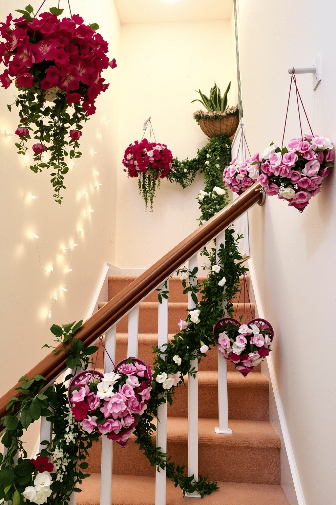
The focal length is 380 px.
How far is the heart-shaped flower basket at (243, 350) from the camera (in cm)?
174.1
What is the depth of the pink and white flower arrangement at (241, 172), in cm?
221.1
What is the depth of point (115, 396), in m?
1.301
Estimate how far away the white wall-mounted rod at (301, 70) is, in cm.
128.8
